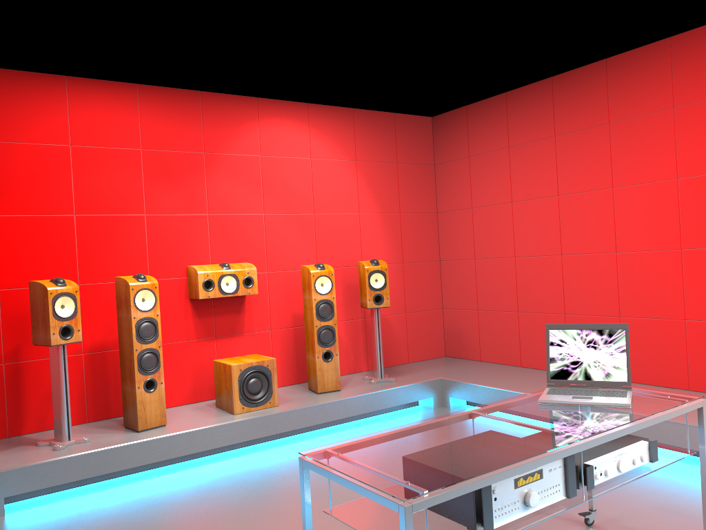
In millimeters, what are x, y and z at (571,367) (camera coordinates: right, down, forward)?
(945, 443, 2648)

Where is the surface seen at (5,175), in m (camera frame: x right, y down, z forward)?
(-2.36, -0.61, 4.15)

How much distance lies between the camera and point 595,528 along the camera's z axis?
9.31 feet

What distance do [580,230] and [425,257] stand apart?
1.71 metres

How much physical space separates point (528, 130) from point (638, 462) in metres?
3.70

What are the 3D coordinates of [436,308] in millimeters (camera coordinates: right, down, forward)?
(860, 446, 6328)

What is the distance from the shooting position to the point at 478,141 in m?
5.84

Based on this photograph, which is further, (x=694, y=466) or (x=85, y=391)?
(x=85, y=391)

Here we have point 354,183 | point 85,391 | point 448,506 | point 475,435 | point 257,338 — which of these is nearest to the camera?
point 448,506

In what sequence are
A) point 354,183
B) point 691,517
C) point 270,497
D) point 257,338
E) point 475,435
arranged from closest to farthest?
point 475,435 < point 691,517 < point 270,497 < point 257,338 < point 354,183

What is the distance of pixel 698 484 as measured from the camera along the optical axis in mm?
3290

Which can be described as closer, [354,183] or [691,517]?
[691,517]

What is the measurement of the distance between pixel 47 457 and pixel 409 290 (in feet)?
11.7

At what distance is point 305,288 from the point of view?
16.6ft

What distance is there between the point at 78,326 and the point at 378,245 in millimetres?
2906

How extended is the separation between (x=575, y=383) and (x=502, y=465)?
999 mm

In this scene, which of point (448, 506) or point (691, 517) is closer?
point (448, 506)

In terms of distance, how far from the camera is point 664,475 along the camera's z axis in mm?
3444

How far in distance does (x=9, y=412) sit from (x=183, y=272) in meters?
1.52

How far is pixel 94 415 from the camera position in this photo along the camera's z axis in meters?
4.43

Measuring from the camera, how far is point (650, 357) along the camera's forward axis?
14.9 ft

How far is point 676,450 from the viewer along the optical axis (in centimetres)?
243

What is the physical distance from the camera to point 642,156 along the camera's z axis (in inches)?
178
